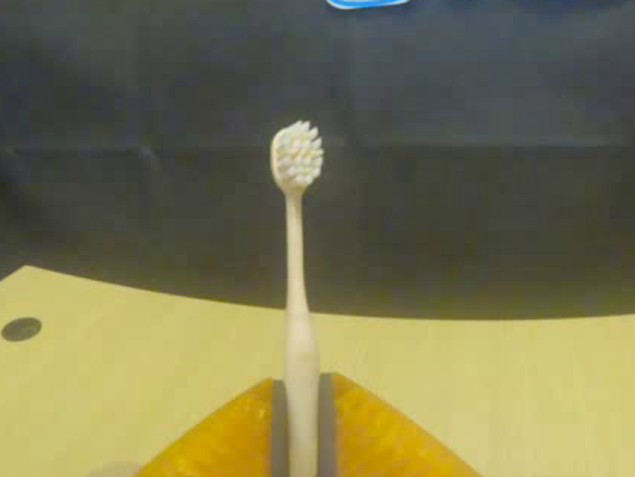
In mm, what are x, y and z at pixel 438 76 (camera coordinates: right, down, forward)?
(133, -194, 483)

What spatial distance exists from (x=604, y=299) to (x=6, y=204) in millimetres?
987

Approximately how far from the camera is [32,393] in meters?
0.397

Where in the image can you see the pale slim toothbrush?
(296, 267)

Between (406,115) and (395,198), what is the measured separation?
4.44 inches

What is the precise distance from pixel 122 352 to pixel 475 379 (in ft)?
1.138

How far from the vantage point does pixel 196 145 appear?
608 millimetres

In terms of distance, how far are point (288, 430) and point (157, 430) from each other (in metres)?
0.304

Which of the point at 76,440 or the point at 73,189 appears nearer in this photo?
the point at 76,440

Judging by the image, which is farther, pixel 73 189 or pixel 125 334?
pixel 73 189

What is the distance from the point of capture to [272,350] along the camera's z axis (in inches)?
18.53

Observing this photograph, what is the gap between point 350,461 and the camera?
0.342 feet

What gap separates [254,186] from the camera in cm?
61.3

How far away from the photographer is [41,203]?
741 mm

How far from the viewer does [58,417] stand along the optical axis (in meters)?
0.371

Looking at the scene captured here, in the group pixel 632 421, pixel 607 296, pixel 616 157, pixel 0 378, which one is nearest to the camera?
pixel 632 421

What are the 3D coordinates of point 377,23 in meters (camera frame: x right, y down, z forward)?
(0.068, -0.262, 0.474)

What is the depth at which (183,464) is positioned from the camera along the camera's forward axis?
101 millimetres
